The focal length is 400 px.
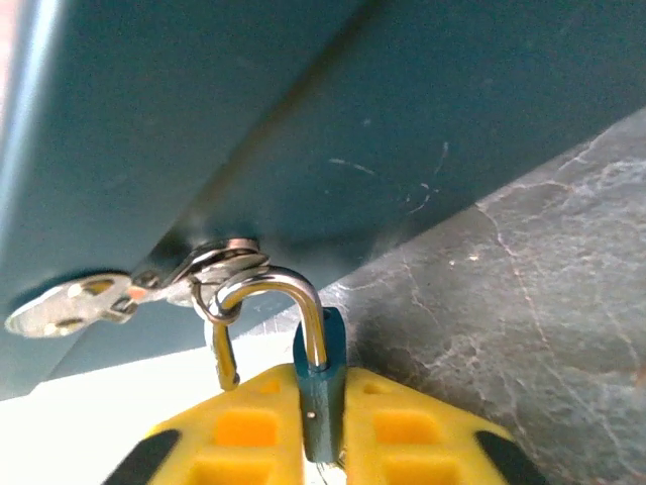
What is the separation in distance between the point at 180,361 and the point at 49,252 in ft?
0.440

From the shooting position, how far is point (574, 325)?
6.7 cm

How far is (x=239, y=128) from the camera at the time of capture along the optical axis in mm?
44

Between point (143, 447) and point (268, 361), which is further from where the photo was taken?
point (268, 361)

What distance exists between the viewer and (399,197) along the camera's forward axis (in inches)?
2.74

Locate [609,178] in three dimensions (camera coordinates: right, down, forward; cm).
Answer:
(4.6, -1.0, 6.3)

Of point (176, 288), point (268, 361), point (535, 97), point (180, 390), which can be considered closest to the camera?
point (535, 97)

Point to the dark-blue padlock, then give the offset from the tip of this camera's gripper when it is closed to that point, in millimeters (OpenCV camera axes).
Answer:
(318, 399), offset (-2, -3, -14)

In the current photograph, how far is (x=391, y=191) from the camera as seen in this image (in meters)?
0.067

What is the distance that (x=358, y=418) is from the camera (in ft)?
0.225

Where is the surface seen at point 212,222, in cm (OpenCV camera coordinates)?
(-1.8, -0.3, 6.0)

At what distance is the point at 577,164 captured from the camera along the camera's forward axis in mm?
66

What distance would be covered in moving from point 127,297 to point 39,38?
0.047 meters

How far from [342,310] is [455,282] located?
33 mm

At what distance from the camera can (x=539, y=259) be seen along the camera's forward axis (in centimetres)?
7.1

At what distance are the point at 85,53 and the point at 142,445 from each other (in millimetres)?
56

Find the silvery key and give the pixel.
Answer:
(71, 308)

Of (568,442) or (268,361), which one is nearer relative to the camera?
(568,442)

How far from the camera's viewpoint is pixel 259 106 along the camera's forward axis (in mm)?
42
